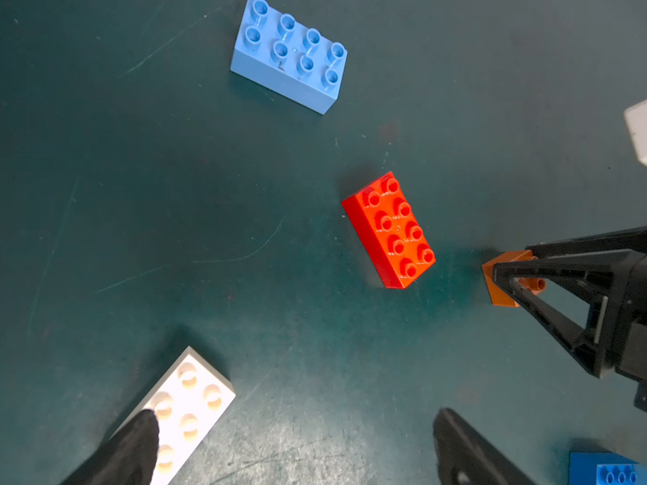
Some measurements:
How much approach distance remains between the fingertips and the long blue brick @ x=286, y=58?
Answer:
5.3 in
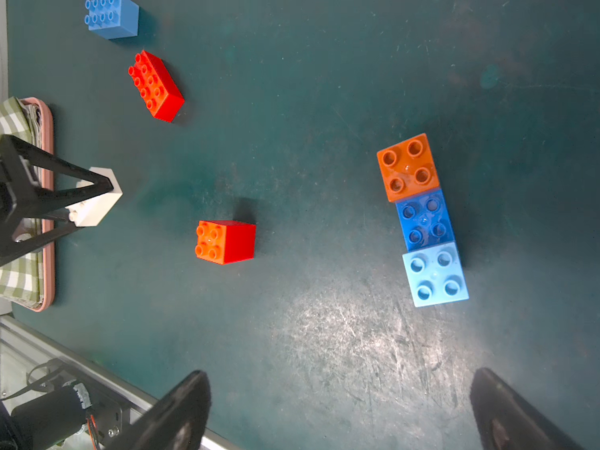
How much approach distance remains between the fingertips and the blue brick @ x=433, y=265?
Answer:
3.0 in
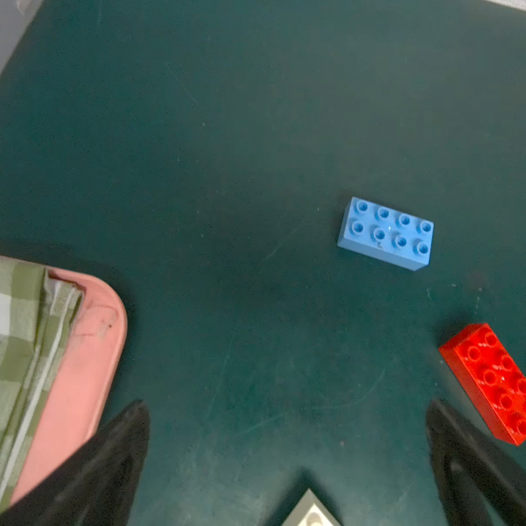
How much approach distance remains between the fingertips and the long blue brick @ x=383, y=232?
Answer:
5.1 in
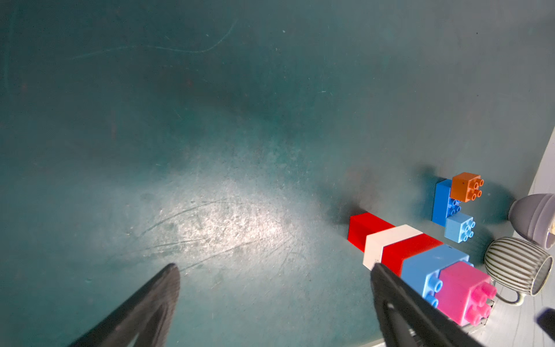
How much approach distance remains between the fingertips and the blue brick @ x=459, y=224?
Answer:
6.1 in
